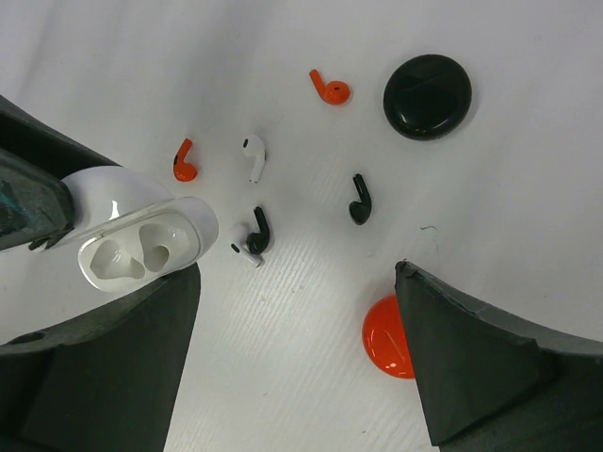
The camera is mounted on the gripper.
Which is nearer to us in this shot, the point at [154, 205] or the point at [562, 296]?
the point at [154, 205]
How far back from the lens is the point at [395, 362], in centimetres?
21 centimeters
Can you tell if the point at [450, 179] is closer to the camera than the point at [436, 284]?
nope
